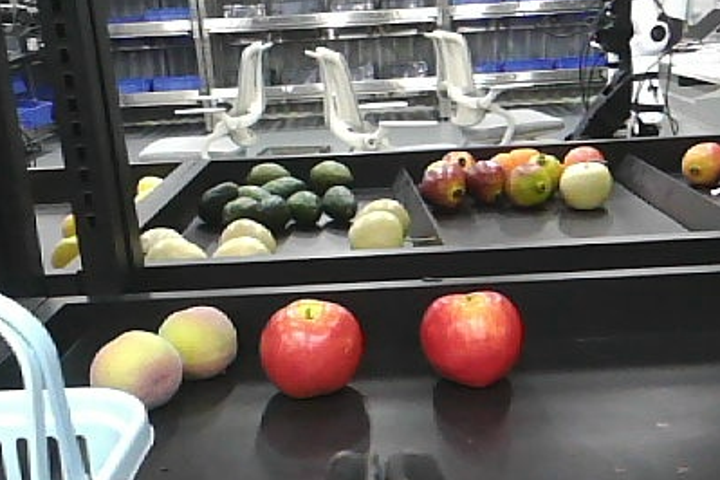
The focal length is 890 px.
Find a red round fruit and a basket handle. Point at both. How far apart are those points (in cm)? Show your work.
Red round fruit: pixel (470, 332), depth ~ 82.3 cm
Basket handle: pixel (29, 341), depth ~ 37.9 cm
Offset in the image plane ~ 23.2 cm
Depth offset = 82.3 - 37.9 = 44.4 cm
Straight-line distance = sqrt(offset in the image plane**2 + depth offset**2) = sqrt(23.2**2 + 44.4**2) = 50.1 cm
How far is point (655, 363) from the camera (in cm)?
88.5
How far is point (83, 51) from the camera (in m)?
0.901
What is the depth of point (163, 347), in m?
0.829
